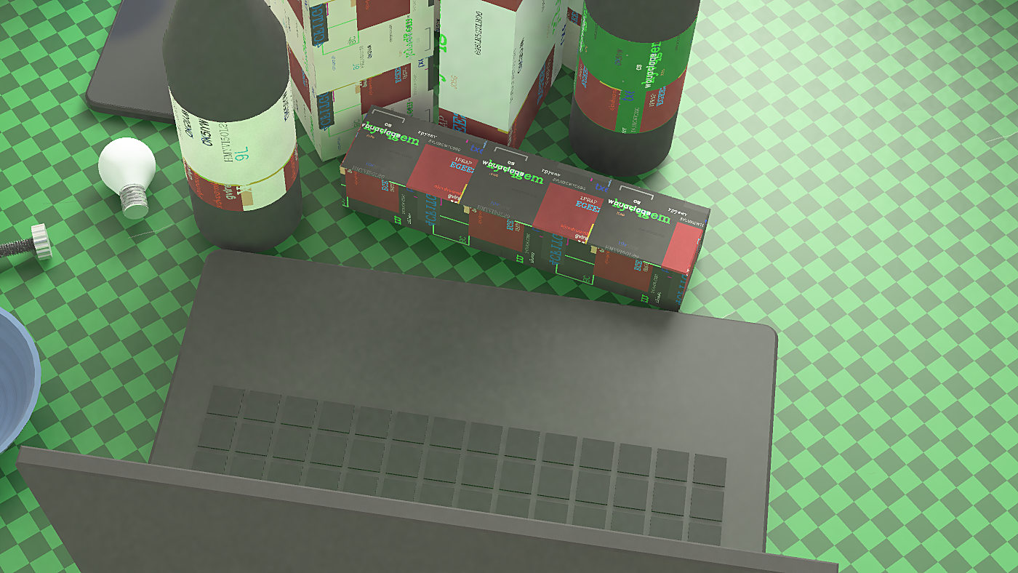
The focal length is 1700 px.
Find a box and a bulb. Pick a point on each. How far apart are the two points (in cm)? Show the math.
Box: pixel (523, 207), depth ≈ 90.3 cm
Bulb: pixel (128, 174), depth ≈ 92.1 cm
Gap in the image plane ≈ 21.5 cm
Depth gap = 92.1 − 90.3 = 1.8 cm
Total distance = √(gap in the image plane² + depth gap²) = √(21.5² + 1.8²) = 21.6 cm
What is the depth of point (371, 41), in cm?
89.6
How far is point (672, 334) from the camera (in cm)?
89.6
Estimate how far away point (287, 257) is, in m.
0.93
